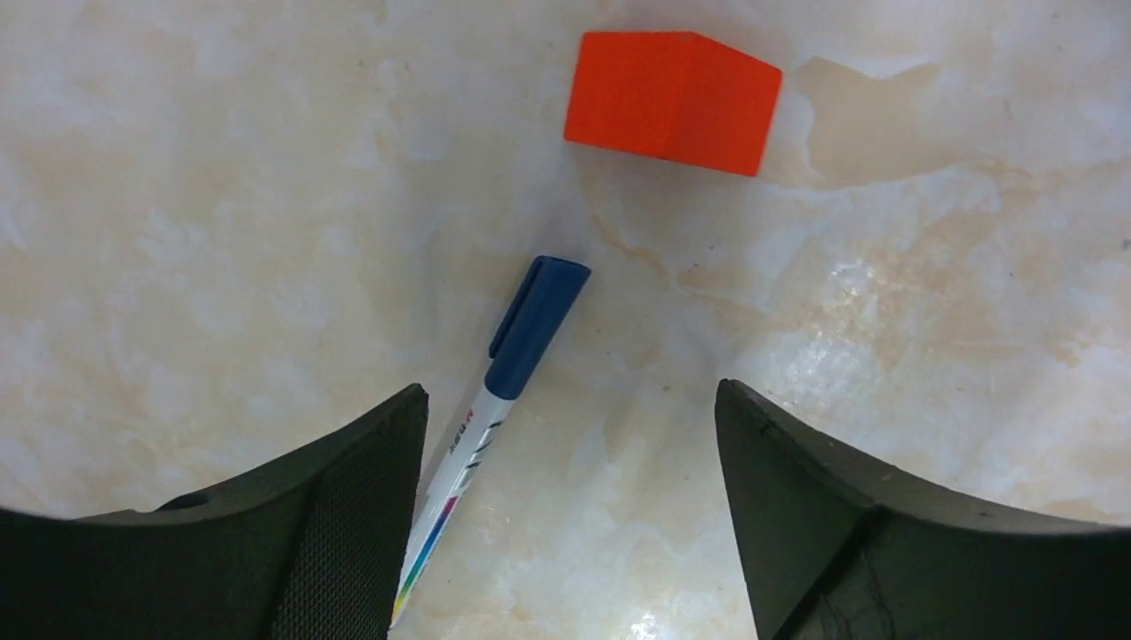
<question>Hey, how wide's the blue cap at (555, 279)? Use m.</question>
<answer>That'd be about 0.014 m.</answer>
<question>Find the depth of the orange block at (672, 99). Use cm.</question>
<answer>Looks like 11.5 cm.</answer>
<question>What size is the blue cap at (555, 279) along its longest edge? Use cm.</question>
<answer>Around 4.1 cm long.</answer>
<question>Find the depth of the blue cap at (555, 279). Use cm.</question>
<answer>Looks like 14.3 cm.</answer>
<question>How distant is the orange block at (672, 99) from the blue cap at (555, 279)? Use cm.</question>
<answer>About 5.1 cm, straight-line.</answer>
